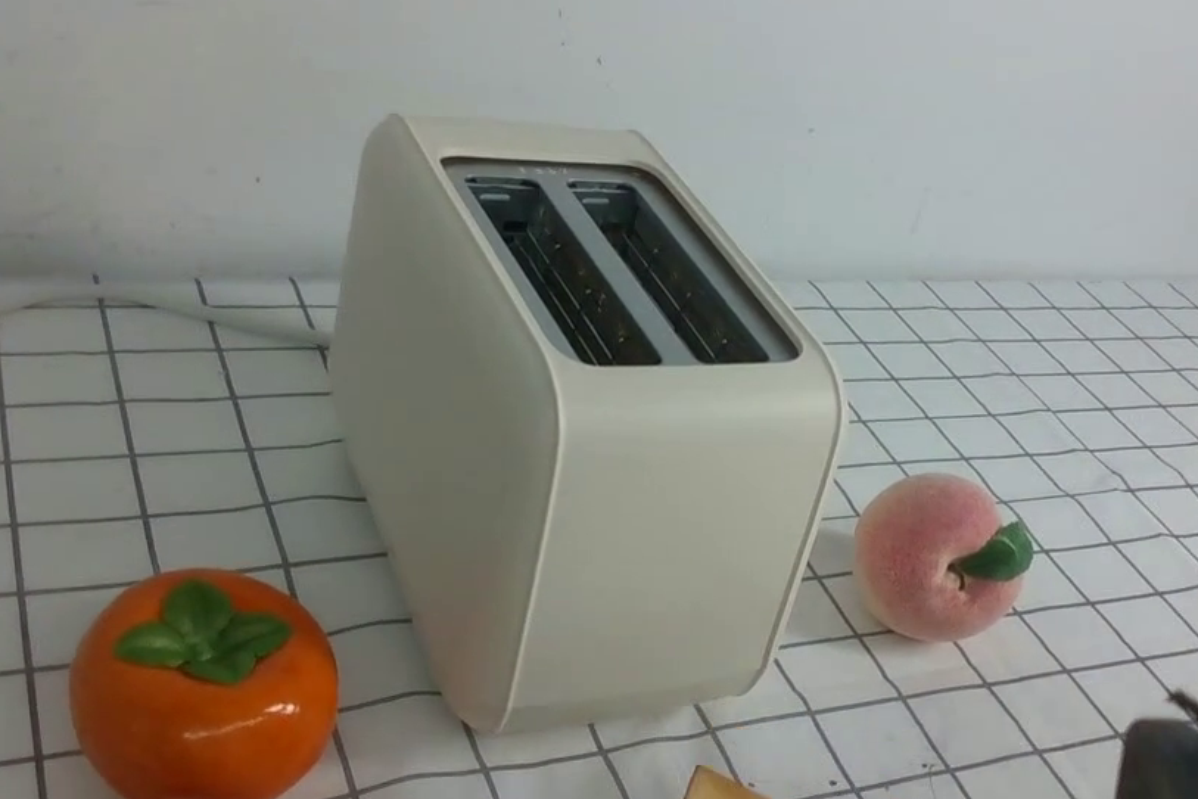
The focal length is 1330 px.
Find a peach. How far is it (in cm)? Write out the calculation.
Pixel: (933, 556)
Edges: (875, 498), (998, 621)
Apparent span = √((998 − 875)² + (621 − 498)²) = 174 px
Actual span ≈ 7.6 cm
Depth = focal length × actual span / apparent span = 1330 × 7.6 / 174 = 58.1 cm
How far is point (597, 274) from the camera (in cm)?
48.1
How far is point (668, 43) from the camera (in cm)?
74.2
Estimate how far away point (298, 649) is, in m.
0.437
